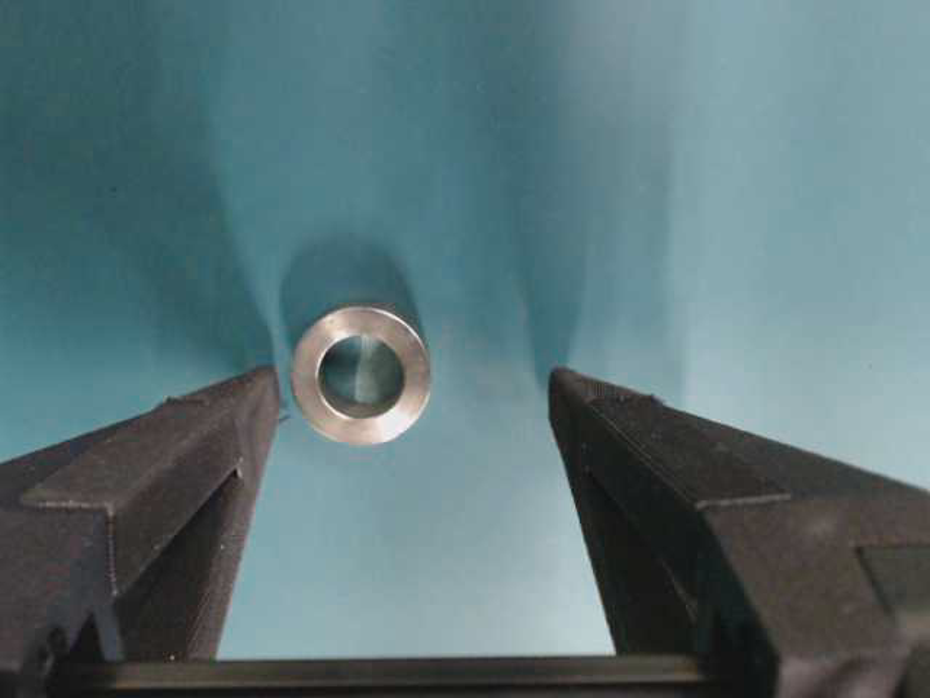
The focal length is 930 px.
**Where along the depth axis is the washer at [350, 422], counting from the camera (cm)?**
14.7 cm

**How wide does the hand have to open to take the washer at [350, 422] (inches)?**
0.9 in

